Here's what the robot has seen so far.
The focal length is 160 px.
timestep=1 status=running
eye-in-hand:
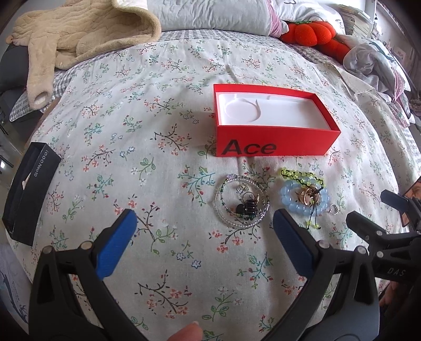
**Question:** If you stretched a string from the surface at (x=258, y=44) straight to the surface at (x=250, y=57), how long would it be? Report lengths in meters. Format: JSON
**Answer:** {"value_m": 0.080}

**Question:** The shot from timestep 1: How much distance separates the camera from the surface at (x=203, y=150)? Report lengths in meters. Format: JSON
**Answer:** {"value_m": 0.217}

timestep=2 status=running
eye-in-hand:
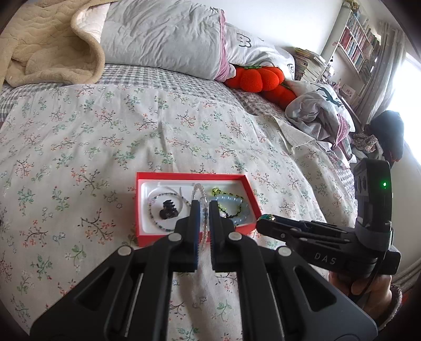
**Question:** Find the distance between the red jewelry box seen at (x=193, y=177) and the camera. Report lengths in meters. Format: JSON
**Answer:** {"value_m": 0.243}

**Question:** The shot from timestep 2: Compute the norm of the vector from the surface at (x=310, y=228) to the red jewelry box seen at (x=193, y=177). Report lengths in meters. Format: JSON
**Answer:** {"value_m": 0.181}

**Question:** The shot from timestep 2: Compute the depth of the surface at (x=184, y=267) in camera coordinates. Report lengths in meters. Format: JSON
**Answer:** {"value_m": 0.063}

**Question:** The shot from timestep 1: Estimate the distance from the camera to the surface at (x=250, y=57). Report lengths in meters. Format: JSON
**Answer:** {"value_m": 0.375}

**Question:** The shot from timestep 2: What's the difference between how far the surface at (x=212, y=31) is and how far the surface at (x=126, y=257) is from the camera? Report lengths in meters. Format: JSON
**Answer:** {"value_m": 0.486}

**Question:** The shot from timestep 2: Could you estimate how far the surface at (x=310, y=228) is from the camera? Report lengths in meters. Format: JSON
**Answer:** {"value_m": 0.161}

